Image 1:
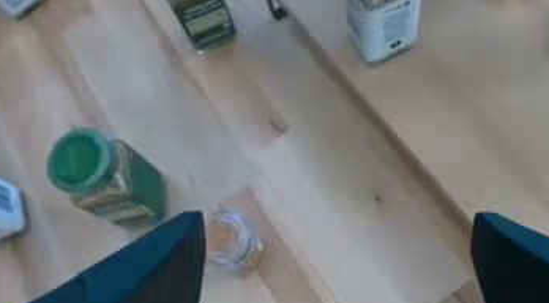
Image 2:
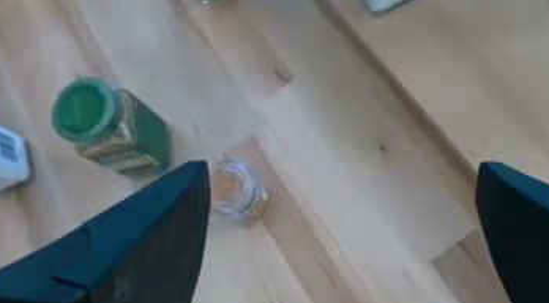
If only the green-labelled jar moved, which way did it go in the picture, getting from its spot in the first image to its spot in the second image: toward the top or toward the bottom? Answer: Toward the top.
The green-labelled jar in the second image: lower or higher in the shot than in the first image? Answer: Higher.
